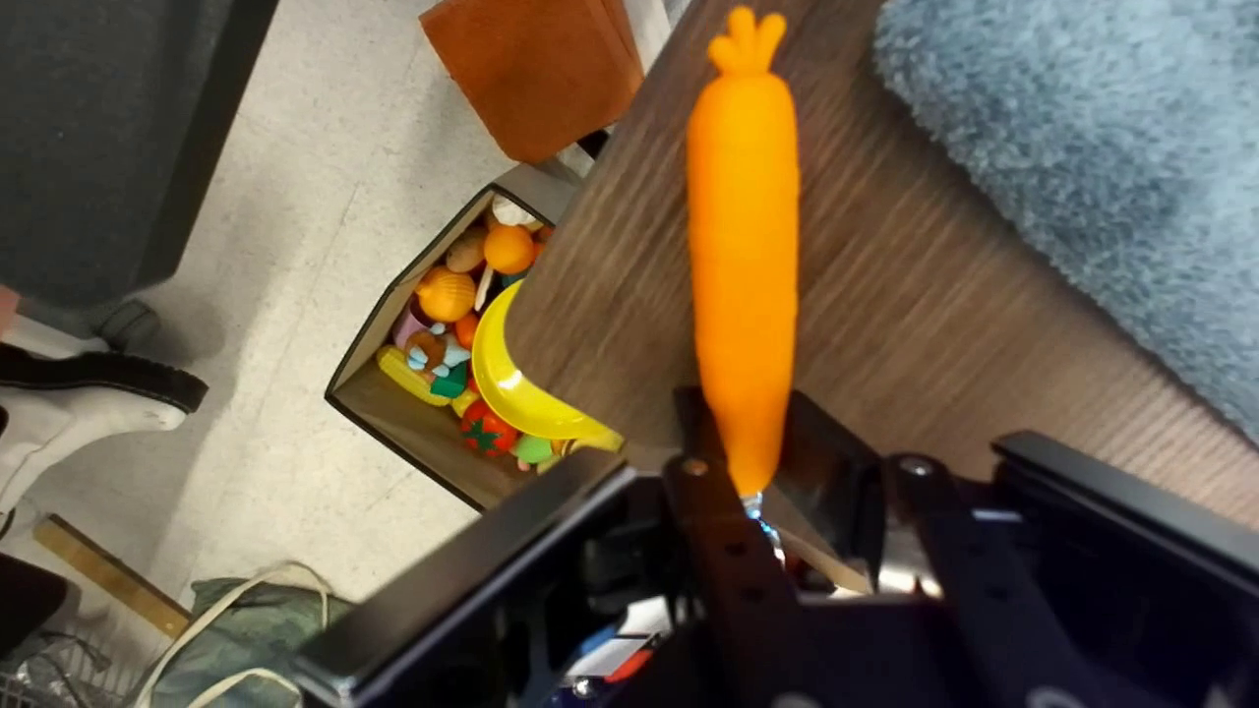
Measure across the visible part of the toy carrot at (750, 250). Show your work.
Real span ≈ 2.2 cm
Edge pixels: (691, 252), (797, 250)
Span in pixels = √((797 − 691)² + (252 − 250)²) = 106 px
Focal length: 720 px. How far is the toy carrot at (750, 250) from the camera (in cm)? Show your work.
Distance from the camera = focal length × real span ÷ span in pixels = 720 × 2.2 ÷ 106 = 14.9 cm
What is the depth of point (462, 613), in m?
0.09
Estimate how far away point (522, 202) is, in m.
0.62
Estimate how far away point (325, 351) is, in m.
0.96
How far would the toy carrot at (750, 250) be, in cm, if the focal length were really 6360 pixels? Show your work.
Distance from the camera = focal length × real span ÷ span in pixels = 6360 × 2.2 ÷ 106 = 132.0 cm
